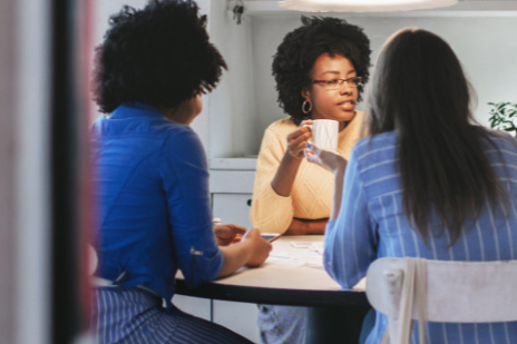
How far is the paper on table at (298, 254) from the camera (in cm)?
224.2
